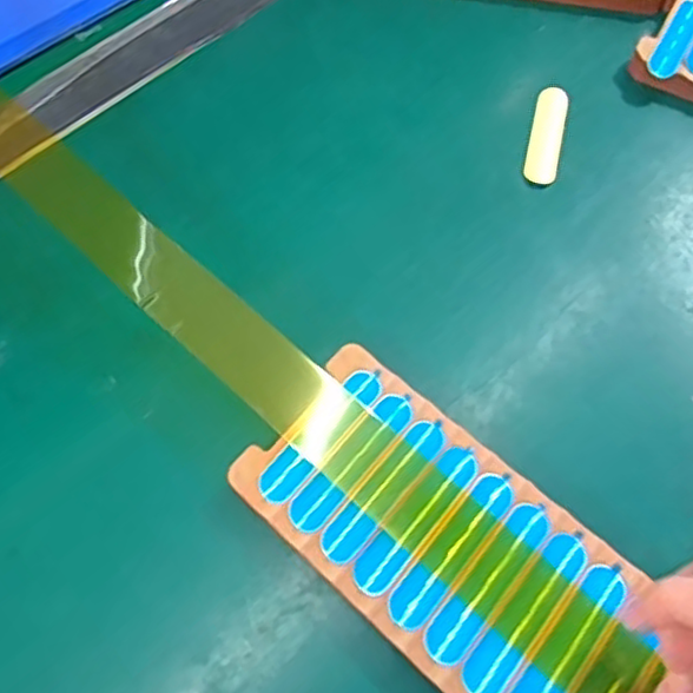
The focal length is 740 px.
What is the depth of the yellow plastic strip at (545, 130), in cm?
37.7
